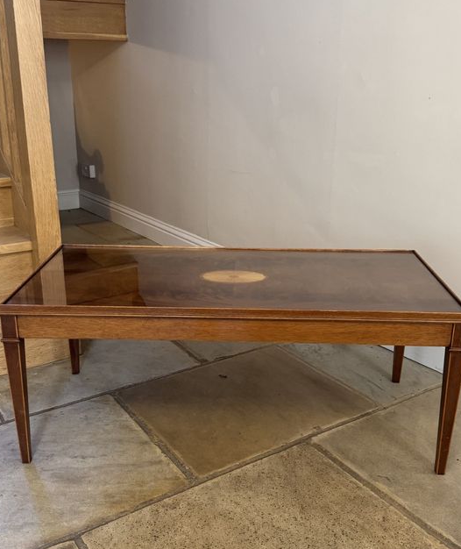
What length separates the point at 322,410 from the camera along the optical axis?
74.3 inches

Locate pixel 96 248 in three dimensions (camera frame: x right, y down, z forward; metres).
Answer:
(-0.45, -0.09, 1.96)

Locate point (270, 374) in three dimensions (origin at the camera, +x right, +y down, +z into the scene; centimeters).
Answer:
(14, 36, 212)

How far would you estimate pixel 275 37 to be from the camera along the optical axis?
2.53 metres

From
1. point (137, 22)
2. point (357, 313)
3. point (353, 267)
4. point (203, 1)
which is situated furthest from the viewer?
point (137, 22)

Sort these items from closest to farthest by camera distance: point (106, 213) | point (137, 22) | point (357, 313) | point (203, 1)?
point (357, 313), point (203, 1), point (137, 22), point (106, 213)

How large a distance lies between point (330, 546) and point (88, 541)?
0.55 meters

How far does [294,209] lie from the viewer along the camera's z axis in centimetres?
263

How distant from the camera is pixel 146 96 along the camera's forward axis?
3552 mm

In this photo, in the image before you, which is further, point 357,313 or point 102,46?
point 102,46

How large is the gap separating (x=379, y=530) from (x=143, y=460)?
642 mm

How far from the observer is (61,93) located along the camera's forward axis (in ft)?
14.6

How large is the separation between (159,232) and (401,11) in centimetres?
210

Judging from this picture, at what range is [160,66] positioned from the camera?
11.0 feet

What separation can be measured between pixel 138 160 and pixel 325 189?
171cm

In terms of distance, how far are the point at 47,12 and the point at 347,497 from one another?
118 inches

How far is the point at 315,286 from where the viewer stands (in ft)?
5.31

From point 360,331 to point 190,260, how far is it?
62 centimetres

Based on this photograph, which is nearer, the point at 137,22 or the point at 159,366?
the point at 159,366

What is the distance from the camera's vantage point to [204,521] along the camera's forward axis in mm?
1410

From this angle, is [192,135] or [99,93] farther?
[99,93]

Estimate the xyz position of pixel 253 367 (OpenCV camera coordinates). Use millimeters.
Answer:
(86, 345, 2175)

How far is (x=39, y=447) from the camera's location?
5.53 feet
